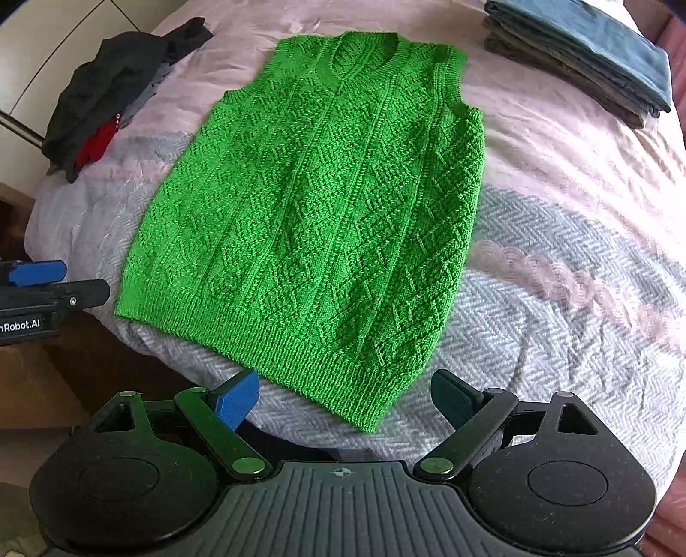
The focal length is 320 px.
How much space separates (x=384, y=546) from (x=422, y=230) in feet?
0.970

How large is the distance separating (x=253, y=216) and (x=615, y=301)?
405mm

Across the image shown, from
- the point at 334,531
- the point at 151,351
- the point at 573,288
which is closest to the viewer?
the point at 334,531

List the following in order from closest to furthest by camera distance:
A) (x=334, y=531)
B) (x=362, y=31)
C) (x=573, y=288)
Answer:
(x=334, y=531)
(x=573, y=288)
(x=362, y=31)

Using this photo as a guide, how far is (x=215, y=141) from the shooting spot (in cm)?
40.3

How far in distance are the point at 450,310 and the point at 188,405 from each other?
0.243 metres

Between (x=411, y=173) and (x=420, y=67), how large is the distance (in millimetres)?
213

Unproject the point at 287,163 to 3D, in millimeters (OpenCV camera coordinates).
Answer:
(-68, -163, 360)

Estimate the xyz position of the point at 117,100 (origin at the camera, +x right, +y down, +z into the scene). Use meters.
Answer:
(-0.487, -0.426, 0.464)

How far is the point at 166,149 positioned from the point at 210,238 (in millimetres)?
224

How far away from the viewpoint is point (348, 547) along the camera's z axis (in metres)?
0.038

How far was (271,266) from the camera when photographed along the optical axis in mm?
322

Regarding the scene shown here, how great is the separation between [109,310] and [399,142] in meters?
0.433

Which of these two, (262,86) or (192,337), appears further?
(262,86)

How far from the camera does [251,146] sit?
38.8 cm

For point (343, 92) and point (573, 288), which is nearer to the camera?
point (573, 288)

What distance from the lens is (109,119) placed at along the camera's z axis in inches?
18.65

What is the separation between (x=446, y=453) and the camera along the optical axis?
64 mm

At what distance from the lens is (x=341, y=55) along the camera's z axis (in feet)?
1.364

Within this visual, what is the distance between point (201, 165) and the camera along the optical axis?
0.390m

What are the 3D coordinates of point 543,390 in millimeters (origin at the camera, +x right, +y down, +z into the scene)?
(176, 81, 236)

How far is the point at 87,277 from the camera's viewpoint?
1.229ft
